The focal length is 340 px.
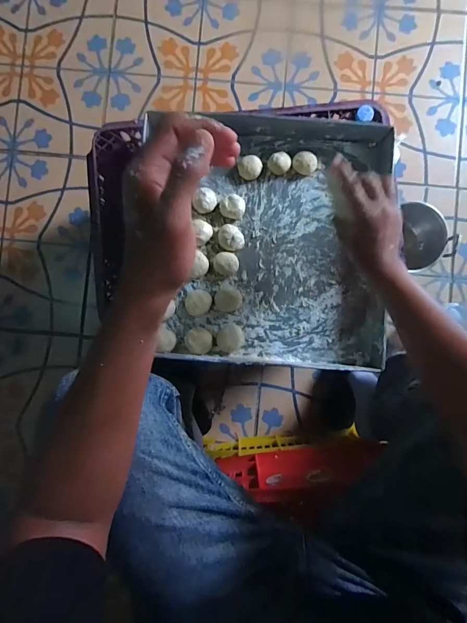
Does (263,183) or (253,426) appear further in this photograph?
(253,426)

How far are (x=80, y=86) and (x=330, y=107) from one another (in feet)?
2.348

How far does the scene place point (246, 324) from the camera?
0.656 m

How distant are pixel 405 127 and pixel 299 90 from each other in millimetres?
309

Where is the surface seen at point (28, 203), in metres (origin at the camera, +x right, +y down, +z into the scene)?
(-0.570, -0.301, 0.957)

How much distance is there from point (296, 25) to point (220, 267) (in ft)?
2.603

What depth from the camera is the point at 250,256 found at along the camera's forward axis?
666mm

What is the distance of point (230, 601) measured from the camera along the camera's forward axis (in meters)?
0.417

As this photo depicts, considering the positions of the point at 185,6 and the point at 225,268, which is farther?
the point at 185,6

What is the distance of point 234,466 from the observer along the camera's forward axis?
711 mm

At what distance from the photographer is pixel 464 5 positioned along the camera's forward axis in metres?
0.973

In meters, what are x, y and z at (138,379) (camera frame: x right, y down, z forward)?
(-0.085, 0.061, 0.307)

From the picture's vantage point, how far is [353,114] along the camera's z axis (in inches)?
27.32

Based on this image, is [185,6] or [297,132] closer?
[297,132]

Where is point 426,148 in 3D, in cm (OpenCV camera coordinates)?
(53.3, -44.9, 95.0)

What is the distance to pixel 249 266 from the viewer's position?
0.664 m

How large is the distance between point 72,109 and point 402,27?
954 millimetres

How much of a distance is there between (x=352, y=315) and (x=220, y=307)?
252 mm

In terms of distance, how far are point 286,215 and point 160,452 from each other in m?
0.480

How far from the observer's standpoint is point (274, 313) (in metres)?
0.659

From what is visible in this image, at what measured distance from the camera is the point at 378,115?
67.4cm
